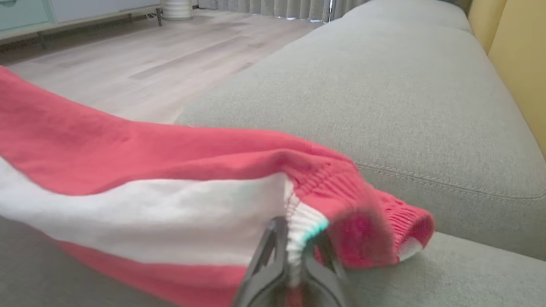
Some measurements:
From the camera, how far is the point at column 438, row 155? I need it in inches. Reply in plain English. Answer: The point at column 438, row 155 sits 15.3 inches from the camera.
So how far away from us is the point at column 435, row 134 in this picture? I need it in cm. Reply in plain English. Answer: The point at column 435, row 134 appears at a camera distance of 41.5 centimeters.
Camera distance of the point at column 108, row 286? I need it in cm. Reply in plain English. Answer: From the viewpoint of this photo, the point at column 108, row 286 is 17.7 centimeters away.
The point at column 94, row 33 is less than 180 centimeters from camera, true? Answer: No.
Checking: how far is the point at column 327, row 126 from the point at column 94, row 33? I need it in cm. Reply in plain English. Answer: The vector from the point at column 327, row 126 to the point at column 94, row 33 has a length of 280.2 centimeters.
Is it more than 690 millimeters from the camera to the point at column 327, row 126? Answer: No.
